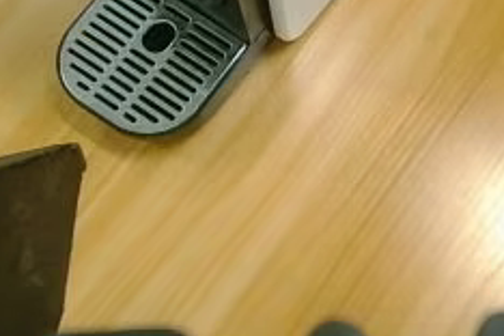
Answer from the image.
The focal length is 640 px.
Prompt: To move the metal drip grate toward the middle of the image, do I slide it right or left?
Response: right

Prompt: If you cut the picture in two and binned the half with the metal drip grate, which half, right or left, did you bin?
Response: left

